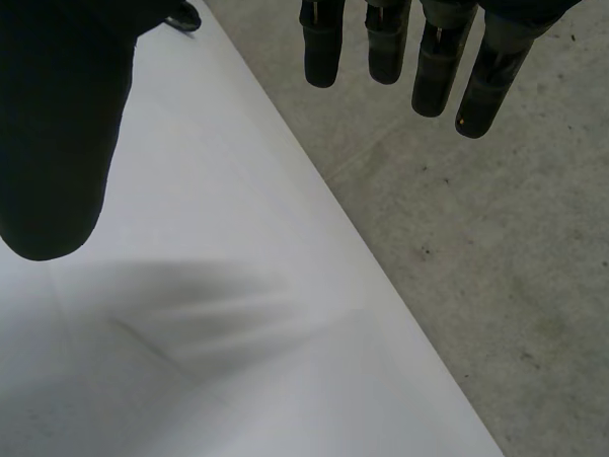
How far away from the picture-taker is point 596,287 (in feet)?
1.743

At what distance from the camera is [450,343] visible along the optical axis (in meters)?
0.613

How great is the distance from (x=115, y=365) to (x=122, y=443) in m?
0.035

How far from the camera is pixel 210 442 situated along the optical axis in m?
0.200

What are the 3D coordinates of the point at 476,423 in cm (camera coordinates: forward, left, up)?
(55.8, -24.3, -27.4)

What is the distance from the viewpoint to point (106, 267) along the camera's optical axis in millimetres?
219

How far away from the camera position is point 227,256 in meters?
0.315

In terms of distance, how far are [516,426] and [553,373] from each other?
3.68 inches

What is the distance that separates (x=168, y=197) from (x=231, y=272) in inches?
2.93

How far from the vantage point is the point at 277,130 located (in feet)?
2.257

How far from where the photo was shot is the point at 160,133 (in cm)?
35.4

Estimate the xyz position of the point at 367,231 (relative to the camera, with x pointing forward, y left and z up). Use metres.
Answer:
(0.688, -0.108, -0.005)

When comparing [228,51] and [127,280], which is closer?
[127,280]

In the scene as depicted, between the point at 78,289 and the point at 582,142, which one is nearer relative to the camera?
the point at 78,289

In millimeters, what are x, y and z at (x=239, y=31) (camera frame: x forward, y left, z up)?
(853, 140, 424)

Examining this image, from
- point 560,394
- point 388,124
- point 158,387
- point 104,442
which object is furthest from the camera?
point 388,124

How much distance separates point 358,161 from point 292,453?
1.778 feet

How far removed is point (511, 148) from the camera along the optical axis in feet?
1.941

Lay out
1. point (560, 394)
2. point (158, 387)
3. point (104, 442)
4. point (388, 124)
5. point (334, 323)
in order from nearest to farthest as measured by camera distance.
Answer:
point (104, 442) < point (158, 387) < point (334, 323) < point (560, 394) < point (388, 124)

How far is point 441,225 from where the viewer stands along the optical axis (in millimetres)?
631

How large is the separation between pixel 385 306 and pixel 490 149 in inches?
11.48

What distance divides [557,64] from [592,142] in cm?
12.6
